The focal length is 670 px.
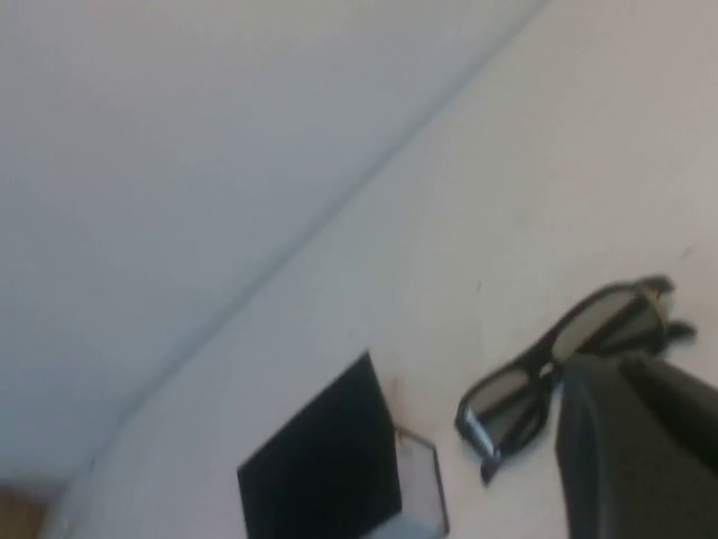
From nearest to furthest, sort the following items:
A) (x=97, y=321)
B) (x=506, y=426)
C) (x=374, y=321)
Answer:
(x=506, y=426)
(x=374, y=321)
(x=97, y=321)

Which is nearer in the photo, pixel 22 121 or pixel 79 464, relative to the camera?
pixel 22 121

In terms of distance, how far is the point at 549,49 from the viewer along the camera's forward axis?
2.065ft

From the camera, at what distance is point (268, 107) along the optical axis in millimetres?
698

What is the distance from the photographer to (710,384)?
0.315m

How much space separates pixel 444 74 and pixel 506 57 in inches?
2.62

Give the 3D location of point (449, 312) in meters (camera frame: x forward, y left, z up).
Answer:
(0.519, -0.077, -0.027)

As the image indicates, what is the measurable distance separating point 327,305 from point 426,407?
9.65 inches

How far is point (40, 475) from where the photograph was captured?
42.18 inches

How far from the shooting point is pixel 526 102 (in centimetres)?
60.8

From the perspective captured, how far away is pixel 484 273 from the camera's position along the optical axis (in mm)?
512

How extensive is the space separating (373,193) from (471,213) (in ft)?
0.703

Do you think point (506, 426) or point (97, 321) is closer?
point (506, 426)

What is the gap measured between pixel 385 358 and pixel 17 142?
1.506ft

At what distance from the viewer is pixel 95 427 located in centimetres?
101.0

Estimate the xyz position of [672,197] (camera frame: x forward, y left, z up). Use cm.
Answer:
(40.6, -19.2, 4.8)

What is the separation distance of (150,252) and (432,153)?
14.01 inches

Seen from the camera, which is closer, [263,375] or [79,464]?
[263,375]

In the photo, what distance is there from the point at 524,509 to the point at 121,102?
54.9 centimetres

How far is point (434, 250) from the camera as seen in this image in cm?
58.9

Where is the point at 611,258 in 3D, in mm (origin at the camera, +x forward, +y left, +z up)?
(415, -160, 11)

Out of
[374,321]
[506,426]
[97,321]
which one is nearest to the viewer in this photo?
[506,426]

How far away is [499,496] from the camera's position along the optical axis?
0.381 meters
